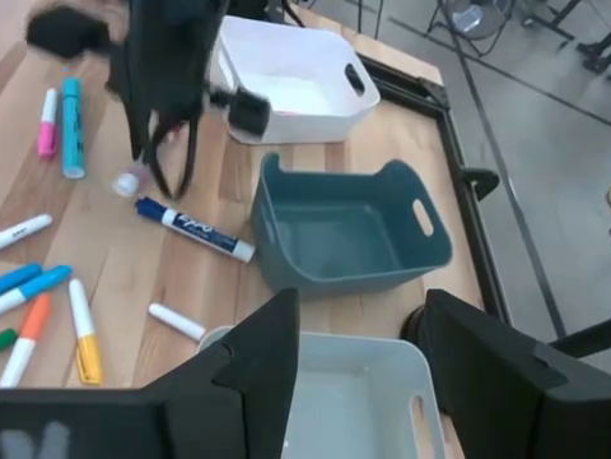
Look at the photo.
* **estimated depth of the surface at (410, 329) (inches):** 17
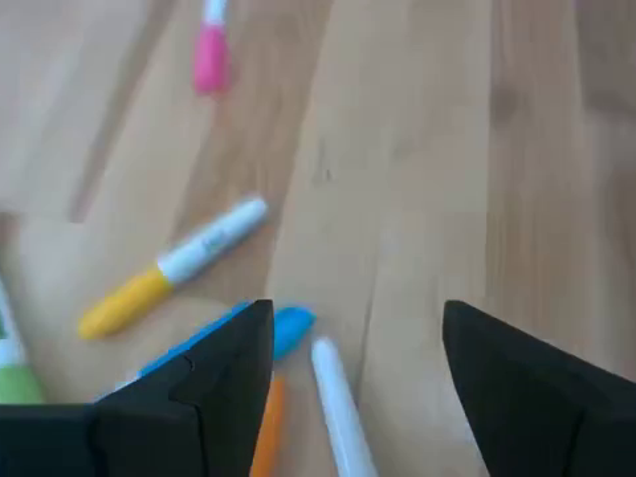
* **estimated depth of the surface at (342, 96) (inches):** 8
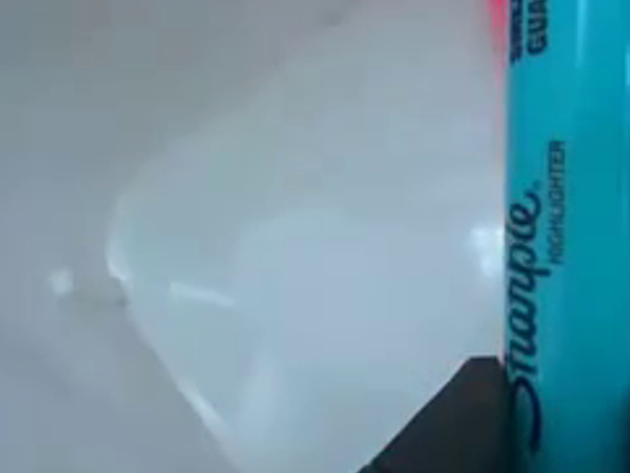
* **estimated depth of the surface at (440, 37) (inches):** 7
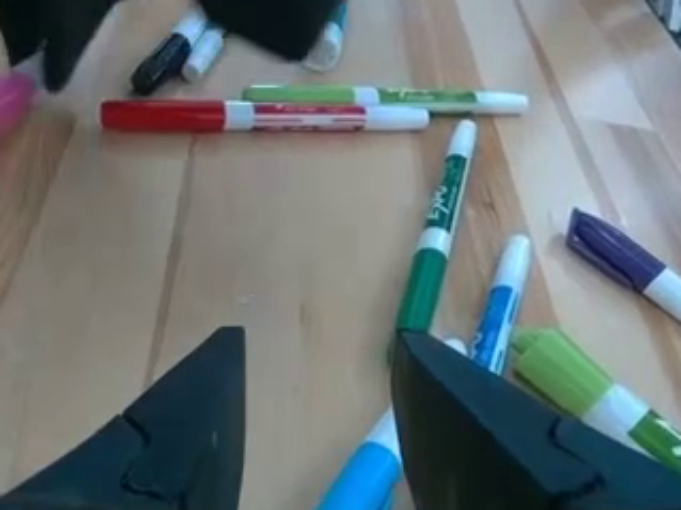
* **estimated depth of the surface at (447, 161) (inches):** 11
